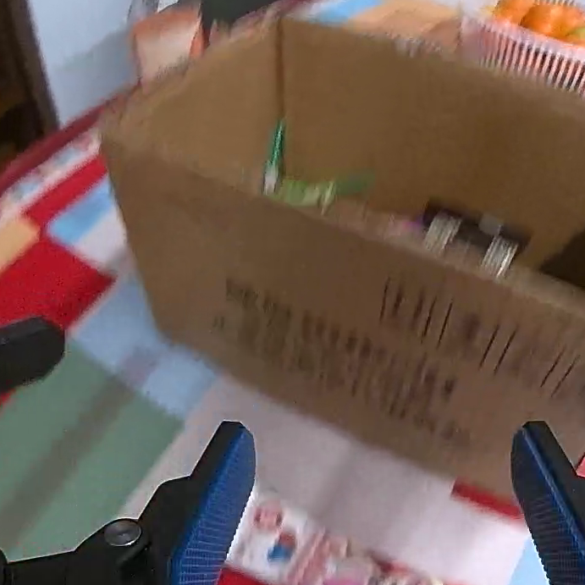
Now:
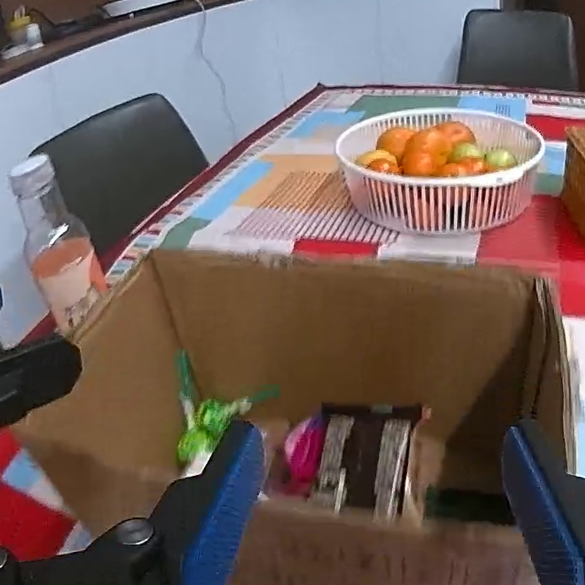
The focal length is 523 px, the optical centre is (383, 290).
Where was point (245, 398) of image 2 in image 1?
[332, 183]
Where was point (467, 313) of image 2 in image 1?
out of view
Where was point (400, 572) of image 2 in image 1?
[498, 353]
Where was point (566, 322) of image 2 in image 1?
out of view
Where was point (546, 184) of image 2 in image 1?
out of view
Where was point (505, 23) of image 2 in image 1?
out of view
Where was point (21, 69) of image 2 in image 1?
out of view
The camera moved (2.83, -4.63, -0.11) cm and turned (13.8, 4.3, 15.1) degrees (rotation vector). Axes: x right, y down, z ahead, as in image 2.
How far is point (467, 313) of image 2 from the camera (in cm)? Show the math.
Same point in image 1: out of view, so can't triangulate
Depth by eye ≈ 27.0 cm
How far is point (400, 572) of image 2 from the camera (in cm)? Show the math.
Same point in image 1: (498, 353)
Lens distortion: too large to triangulate
Depth by eye ≈ 16.0 cm
